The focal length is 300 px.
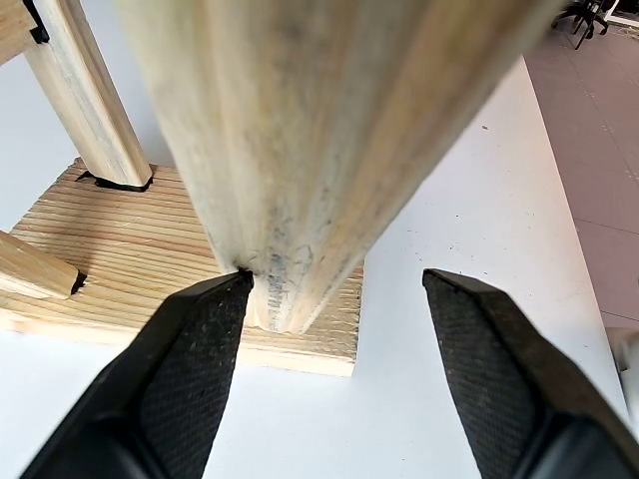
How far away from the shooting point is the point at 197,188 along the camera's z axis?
0.246 ft

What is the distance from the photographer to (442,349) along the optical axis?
0.286 ft

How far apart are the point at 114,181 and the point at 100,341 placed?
114 mm

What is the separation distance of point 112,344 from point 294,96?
7.63 inches

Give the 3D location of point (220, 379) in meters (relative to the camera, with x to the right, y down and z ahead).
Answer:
(-0.027, 0.031, 0.077)

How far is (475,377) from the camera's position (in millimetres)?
69

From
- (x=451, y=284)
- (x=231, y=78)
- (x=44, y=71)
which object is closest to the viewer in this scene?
(x=231, y=78)

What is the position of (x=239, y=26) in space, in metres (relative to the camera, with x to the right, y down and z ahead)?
(-0.013, -0.034, 0.045)

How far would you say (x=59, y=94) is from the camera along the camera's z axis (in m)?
0.167

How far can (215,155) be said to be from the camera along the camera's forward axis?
0.211 ft

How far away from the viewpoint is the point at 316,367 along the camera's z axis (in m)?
0.178

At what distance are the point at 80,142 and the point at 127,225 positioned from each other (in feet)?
0.190

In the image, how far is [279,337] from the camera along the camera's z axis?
169 mm

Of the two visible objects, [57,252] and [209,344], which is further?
[57,252]

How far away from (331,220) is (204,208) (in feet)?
0.115

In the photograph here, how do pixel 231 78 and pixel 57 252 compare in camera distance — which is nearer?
pixel 231 78

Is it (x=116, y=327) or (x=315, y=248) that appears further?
(x=116, y=327)

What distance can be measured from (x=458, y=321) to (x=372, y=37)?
6.4 cm

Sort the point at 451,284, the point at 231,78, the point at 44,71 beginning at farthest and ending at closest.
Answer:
the point at 44,71 → the point at 451,284 → the point at 231,78

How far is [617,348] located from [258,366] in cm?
24.8

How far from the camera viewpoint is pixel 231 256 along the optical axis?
0.095 m

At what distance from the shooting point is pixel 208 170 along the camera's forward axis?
68 millimetres

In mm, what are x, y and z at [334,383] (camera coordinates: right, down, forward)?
(4, 76, 184)
